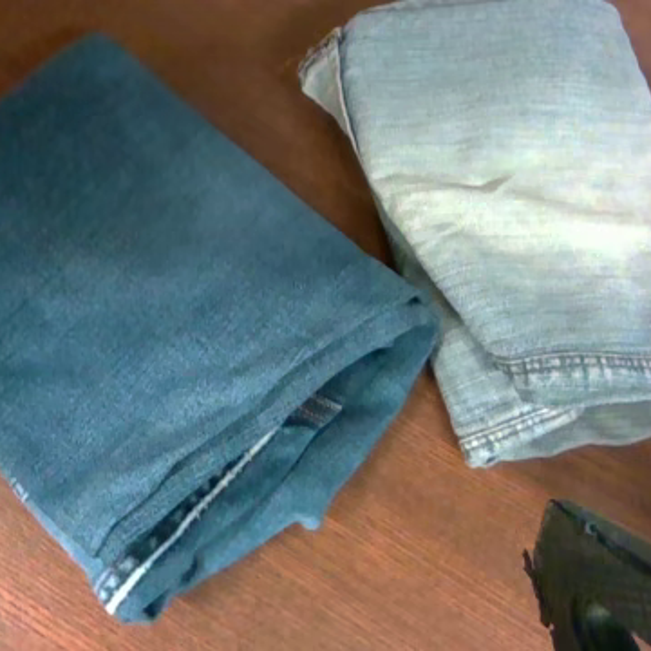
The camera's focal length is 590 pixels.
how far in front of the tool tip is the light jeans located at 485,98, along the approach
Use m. 0.246 m
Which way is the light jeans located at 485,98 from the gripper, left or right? right
